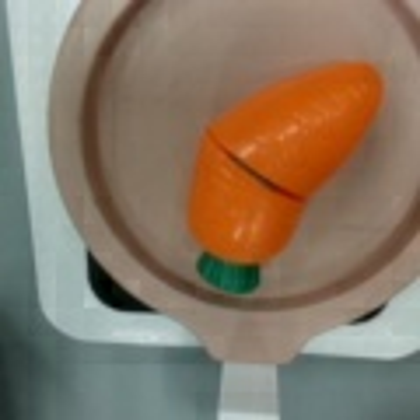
open gripper how much for the orange toy carrot at [281, 162]?
Answer: Just about 1.2 inches.
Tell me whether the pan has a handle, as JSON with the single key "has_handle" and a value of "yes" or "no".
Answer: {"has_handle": "yes"}
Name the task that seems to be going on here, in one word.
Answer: Cooking
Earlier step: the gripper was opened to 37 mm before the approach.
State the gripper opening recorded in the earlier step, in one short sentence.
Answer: The gripper was opened to 37 mm.
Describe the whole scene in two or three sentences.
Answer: A toy carrot with an orange body and a green top lies in a shallow pinkish pan, with a dark seam across its body. The pan sits on a white base with rounded corners and dark parts showing beneath the pan. The surface around the base is grey.
